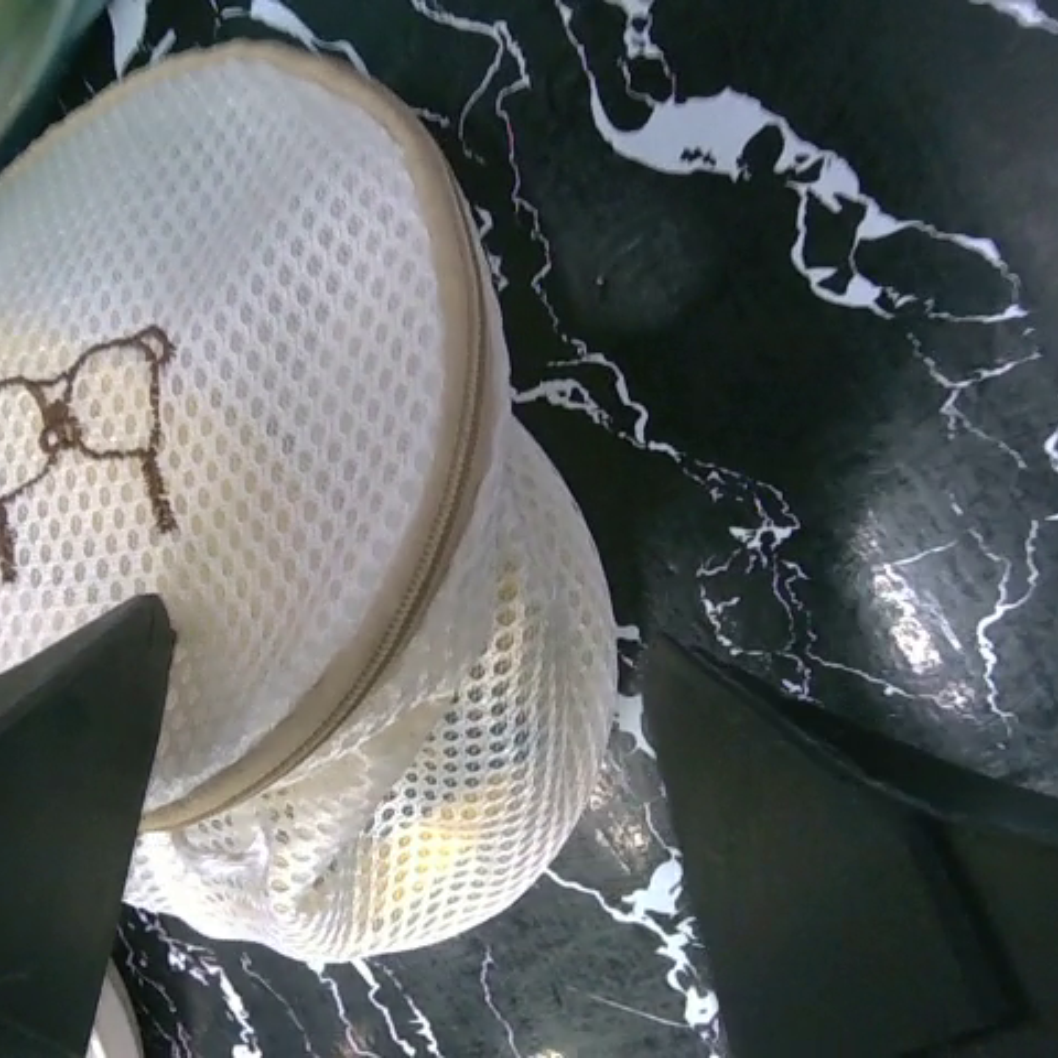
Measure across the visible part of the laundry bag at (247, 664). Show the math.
Physical size ≈ 18.6 cm
Edges: (47, 133), (358, 958)
Size in the image = √((358 − 47)² + (958 − 133)²) = 882 px
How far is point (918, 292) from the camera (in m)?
0.160
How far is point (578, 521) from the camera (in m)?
0.177
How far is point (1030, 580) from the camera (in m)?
0.168
